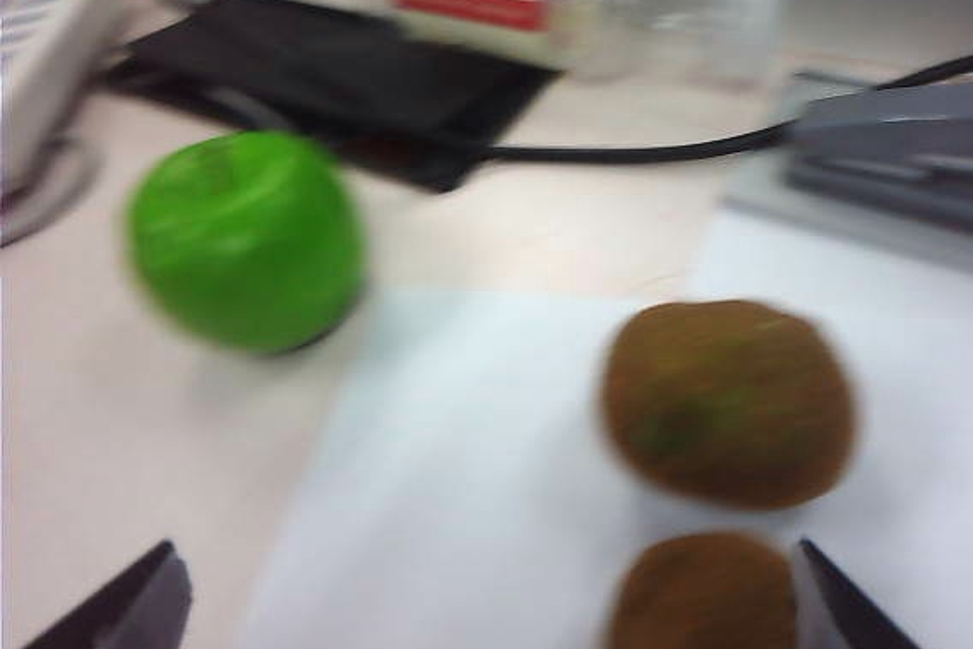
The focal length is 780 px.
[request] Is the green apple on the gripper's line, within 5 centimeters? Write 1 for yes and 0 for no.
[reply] 0
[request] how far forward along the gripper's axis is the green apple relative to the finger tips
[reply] 14.9 centimeters
